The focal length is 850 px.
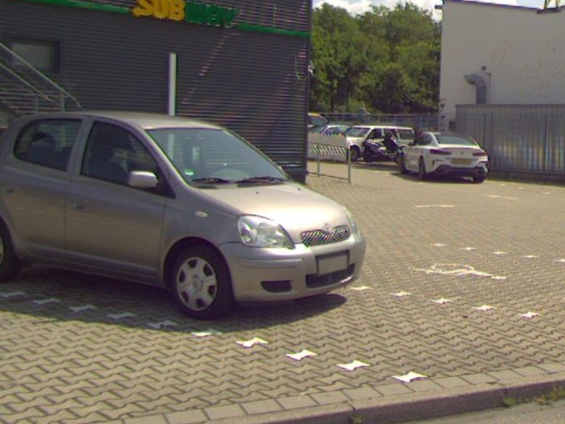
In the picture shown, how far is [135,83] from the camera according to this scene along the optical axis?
60.4ft

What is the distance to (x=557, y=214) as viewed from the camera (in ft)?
46.7

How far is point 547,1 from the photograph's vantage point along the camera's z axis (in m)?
28.6

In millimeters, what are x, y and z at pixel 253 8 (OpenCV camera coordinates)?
(-626, -4452, 19815)

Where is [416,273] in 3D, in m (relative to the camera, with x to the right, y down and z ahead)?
(1.32, 0.59, 8.41)

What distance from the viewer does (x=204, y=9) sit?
18991 millimetres

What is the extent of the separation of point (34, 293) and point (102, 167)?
3.95 feet

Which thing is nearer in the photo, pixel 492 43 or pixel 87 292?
pixel 87 292

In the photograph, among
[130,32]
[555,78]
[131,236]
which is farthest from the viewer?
[555,78]

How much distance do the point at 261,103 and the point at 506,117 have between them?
34.9 feet

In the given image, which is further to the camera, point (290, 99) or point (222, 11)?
point (290, 99)

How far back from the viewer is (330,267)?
722 cm

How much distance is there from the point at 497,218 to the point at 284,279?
7.30m

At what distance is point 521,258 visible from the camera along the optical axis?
9316 mm

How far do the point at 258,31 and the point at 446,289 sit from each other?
13338 mm

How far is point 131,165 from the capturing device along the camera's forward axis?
850 cm

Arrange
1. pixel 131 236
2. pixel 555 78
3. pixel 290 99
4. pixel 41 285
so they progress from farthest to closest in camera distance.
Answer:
pixel 555 78, pixel 290 99, pixel 41 285, pixel 131 236

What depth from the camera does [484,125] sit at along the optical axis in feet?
92.2

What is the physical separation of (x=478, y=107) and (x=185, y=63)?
12.5 m

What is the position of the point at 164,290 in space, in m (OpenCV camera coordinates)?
(-0.93, 0.62, 7.60)

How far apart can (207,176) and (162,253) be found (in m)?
0.66

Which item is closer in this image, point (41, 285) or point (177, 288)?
point (177, 288)

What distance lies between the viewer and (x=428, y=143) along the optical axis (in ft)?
80.4
